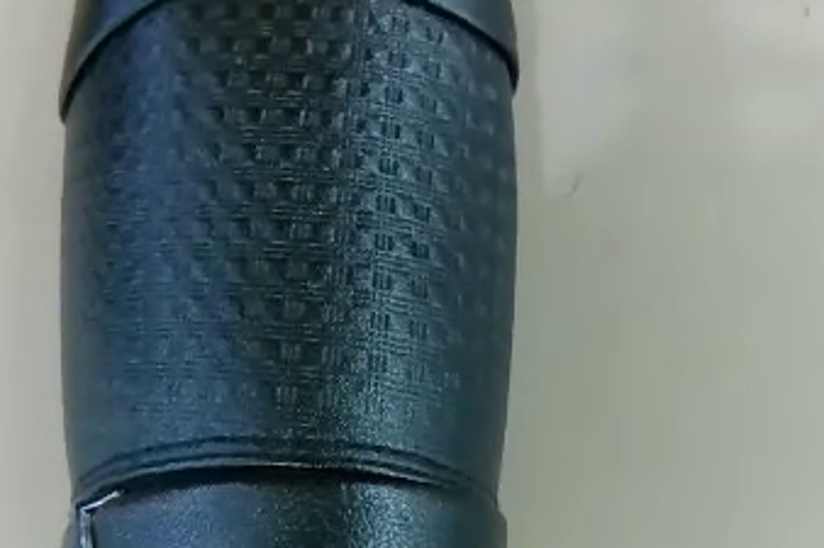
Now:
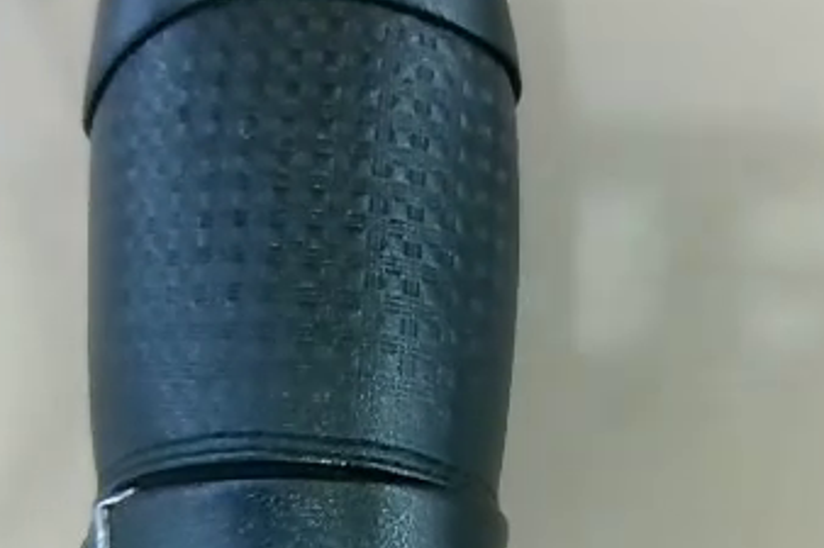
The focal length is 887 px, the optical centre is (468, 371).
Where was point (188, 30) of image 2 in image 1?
moved
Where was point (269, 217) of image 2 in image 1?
moved
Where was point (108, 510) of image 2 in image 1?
on the gripper
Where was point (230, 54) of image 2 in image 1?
moved
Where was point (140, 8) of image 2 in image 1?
moved
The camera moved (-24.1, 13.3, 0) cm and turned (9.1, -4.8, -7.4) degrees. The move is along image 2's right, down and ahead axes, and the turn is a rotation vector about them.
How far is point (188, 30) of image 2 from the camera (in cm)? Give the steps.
Same point in image 1: it moved, so can't triangulate
Depth by eye: about 11.2 cm
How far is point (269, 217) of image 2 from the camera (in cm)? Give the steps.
Same point in image 1: it moved, so can't triangulate
Depth by eye: about 11.0 cm
